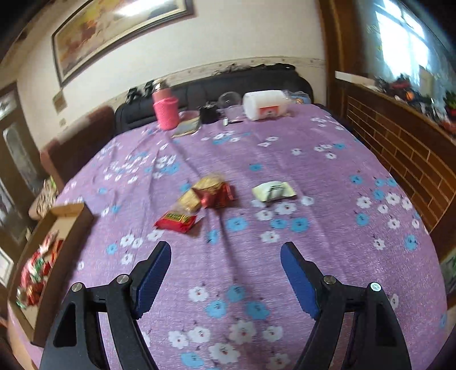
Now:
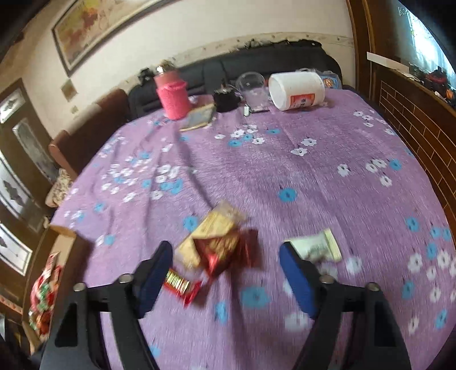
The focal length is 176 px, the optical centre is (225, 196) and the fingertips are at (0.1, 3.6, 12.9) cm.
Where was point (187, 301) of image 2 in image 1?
[186, 231]
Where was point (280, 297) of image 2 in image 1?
[256, 223]
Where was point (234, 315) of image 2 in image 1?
[223, 237]
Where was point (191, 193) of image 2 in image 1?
[186, 170]
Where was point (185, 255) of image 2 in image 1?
[183, 203]
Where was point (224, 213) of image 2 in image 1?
[211, 178]
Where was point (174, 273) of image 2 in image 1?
[175, 213]
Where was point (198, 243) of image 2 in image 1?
[194, 191]
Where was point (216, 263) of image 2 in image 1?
[207, 203]
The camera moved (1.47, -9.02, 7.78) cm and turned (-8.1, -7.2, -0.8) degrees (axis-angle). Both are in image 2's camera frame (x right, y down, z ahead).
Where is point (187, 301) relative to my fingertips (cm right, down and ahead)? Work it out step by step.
Match in image 1: (186, 231)
Lens distortion: too large to triangulate
Estimated depth ≈ 14.7 cm
Right of the camera ≈ -3.7 cm
Down from the camera ≈ 10.3 cm
From the fingertips = (right, down, depth) − fingertips = (-3.7, 10.3, 14.7) − (0.1, 3.6, 12.9) = (-3.8, 6.7, 1.8) cm
Would the fingertips close on that exact spot? no
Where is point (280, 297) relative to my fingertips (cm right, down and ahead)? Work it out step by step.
Match in image 1: (256, 223)
Lens distortion: too large to triangulate
Estimated depth ≈ 13.6 cm
Right of the camera ≈ 5.0 cm
Down from the camera ≈ 9.3 cm
From the fingertips = (right, down, depth) − fingertips = (5.0, 9.3, 13.6) − (0.1, 3.6, 12.9) = (4.9, 5.7, 0.7) cm
Would the fingertips close on that exact spot? no
